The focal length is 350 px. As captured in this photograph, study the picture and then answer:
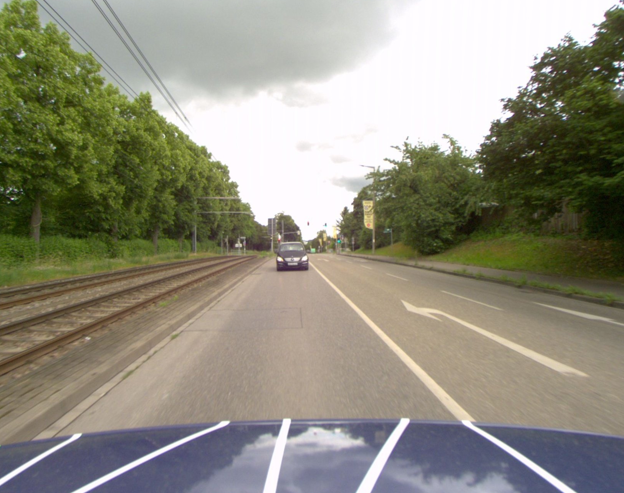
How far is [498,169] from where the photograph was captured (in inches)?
520

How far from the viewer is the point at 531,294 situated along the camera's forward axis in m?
11.4

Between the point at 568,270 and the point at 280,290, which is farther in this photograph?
the point at 568,270

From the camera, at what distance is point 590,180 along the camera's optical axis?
10.5 metres

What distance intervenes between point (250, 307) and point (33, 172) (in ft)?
45.9

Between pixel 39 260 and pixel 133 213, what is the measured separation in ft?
35.8

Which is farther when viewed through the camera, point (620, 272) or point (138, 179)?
point (138, 179)

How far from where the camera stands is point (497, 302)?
378 inches

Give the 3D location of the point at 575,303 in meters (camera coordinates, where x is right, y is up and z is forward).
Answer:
(6.89, -1.51, 9.78)

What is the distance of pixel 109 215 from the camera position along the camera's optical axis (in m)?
23.2

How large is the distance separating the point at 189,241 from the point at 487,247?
114 feet

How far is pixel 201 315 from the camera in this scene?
801 centimetres

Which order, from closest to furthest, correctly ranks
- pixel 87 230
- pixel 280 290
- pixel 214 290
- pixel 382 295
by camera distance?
pixel 382 295 < pixel 214 290 < pixel 280 290 < pixel 87 230

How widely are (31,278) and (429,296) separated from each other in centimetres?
1544

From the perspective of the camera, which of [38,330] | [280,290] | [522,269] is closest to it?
[38,330]

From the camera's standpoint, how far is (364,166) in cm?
4427

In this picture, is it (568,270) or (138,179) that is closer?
(568,270)

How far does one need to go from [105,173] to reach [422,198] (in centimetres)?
2317

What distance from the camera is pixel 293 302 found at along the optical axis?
9666 millimetres

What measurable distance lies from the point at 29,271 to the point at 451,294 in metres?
17.3

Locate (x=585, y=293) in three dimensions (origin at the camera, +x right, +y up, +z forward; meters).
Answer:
(7.12, -1.24, 9.73)

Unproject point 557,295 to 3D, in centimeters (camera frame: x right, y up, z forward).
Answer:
(690, -140, 1048)

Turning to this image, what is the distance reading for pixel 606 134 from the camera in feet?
30.8
